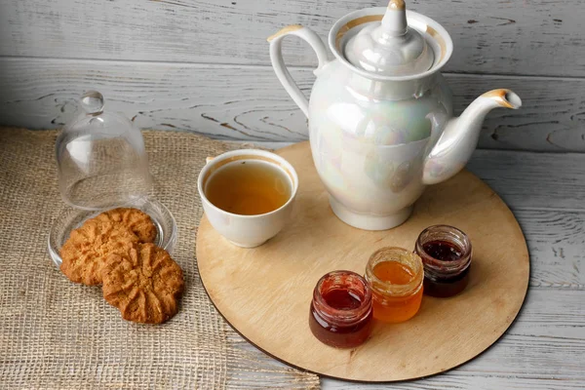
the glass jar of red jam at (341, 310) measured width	1.9 inches.
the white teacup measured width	3.3 inches.
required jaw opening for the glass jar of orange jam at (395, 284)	1.7 inches.
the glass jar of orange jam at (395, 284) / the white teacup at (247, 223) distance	5.3 inches.
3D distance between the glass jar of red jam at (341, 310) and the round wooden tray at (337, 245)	4.3 inches.
